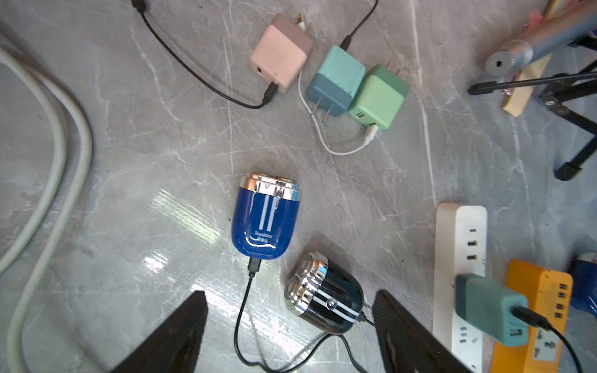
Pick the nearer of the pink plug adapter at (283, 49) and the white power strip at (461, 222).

pink plug adapter

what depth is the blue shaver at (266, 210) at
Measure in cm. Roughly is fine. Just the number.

18

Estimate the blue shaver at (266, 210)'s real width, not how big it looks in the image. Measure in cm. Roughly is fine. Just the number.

5

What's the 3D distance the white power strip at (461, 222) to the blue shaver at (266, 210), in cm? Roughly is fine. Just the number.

20

